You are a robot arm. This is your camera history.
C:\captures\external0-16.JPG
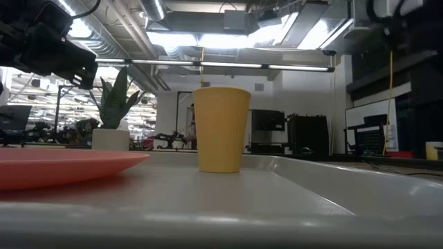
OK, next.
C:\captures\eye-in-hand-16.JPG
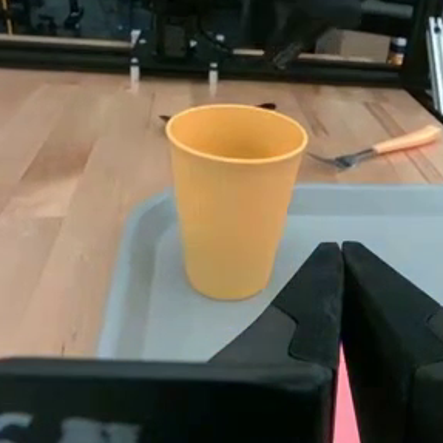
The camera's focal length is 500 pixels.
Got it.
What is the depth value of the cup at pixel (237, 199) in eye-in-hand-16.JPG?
Close to 10.9 inches.

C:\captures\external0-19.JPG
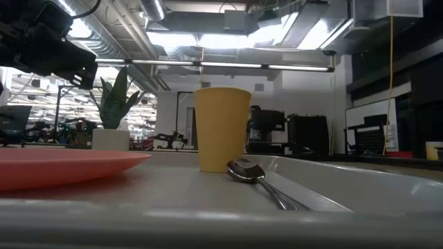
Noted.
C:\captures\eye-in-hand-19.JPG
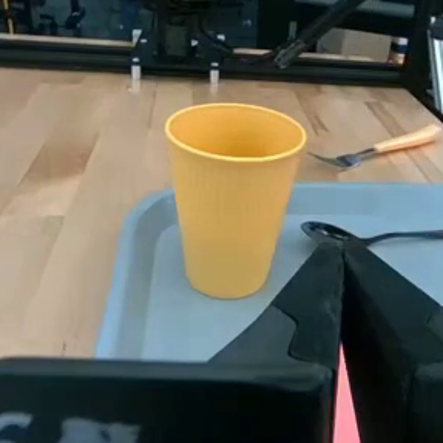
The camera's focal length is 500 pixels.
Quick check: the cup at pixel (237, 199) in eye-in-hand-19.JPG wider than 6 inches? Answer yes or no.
no

